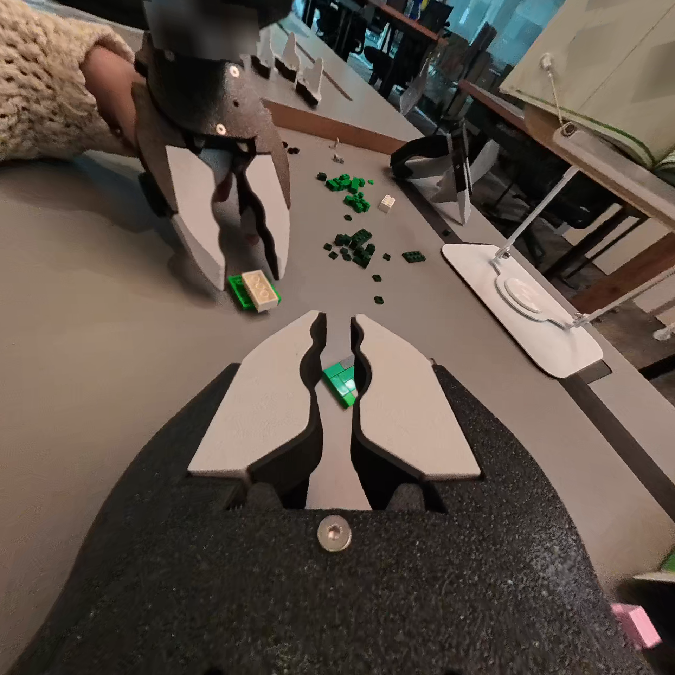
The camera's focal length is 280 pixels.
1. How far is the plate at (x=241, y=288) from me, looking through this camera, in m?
Maybe 0.228 meters.
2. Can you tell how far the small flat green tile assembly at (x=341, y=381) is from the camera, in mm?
About 208 millimeters.
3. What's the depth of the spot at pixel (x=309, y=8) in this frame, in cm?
It's roughly 345.3 centimeters from the lens.
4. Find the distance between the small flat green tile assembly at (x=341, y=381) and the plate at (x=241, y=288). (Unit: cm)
I'd say 11.0 centimeters.
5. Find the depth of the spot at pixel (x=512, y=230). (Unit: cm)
About 227.5 centimeters.
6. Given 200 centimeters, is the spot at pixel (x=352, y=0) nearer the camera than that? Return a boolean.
False
